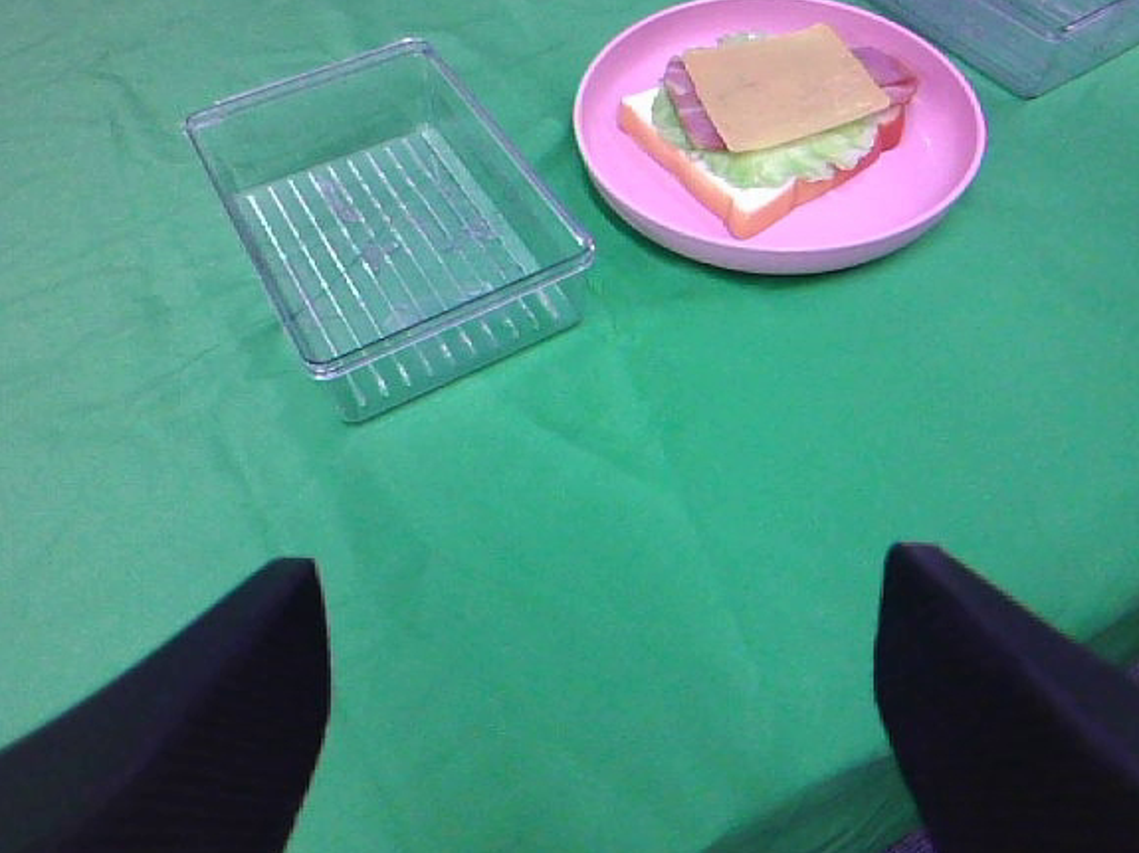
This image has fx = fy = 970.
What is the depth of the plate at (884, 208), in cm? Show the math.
Real span: about 20.8 cm
Edges: (575, 132), (985, 132)
Apparent span = 985 - 575 = 410 px
Depth = focal length * real span / apparent span = 970 * 20.8 / 410 = 49.2 cm
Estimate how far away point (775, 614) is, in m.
0.373
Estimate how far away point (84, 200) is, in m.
0.524
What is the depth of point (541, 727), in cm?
34.8
